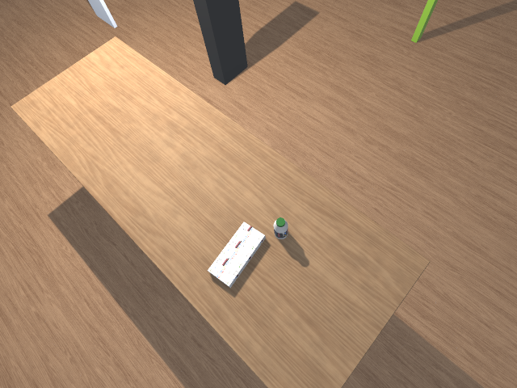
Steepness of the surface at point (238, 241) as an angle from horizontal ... 0°
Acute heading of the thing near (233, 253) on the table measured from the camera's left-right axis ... 55°
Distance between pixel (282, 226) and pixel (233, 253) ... 202mm
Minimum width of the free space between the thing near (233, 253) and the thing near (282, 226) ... 35mm
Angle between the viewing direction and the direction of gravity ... 26°
